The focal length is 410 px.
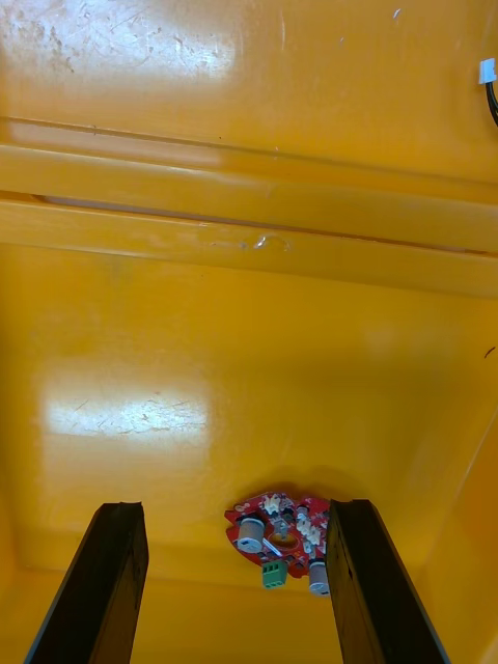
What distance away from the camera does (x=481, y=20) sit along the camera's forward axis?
6.36 inches

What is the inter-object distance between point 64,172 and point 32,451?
20.3 cm

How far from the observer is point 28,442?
0.259m

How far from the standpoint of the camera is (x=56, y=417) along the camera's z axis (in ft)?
0.818

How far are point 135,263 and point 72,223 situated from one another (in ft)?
0.236

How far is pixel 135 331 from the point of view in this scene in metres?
0.223

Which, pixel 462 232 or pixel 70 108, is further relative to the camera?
pixel 70 108

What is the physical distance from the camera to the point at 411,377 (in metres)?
0.230

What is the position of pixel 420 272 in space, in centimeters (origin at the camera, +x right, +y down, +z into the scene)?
(6.2, -1.7, 13.9)

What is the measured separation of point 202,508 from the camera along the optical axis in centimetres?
27.8

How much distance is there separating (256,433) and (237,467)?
0.030 metres

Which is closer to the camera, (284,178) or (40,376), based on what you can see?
(284,178)

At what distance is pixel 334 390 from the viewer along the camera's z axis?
235mm

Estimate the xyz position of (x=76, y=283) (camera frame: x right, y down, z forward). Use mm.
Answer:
(-85, -20, 212)

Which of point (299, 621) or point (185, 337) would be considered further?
point (299, 621)

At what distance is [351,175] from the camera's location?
7.05 inches

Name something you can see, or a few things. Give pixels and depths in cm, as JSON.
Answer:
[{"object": "board", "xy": [280, 526], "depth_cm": 26.4}]

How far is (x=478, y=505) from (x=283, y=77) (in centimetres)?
26.5
